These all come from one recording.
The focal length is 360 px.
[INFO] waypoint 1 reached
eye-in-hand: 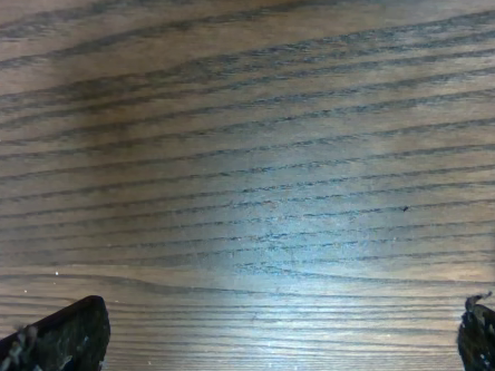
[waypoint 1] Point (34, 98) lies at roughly 4.7 inches from the camera.
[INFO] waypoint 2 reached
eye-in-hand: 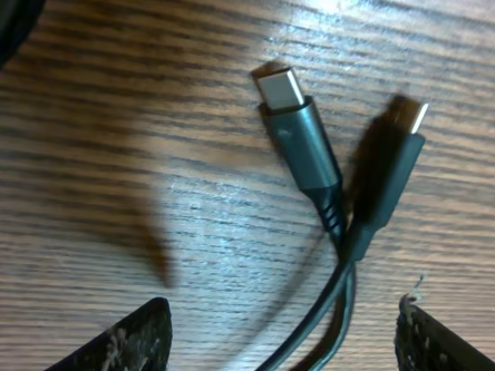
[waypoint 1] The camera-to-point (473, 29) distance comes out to 3.7 inches.
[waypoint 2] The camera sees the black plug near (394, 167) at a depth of 3.2 inches.
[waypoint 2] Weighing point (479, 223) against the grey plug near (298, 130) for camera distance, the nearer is the grey plug near (298, 130).
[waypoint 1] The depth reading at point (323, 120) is 4.4 inches.
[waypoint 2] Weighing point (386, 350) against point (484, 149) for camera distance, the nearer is point (484, 149).
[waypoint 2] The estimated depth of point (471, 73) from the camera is 3.1 inches.
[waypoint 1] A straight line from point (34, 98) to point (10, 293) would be 3.7 inches long.
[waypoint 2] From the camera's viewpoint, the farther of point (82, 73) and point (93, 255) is point (93, 255).
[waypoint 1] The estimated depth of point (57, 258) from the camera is 6.1 inches.
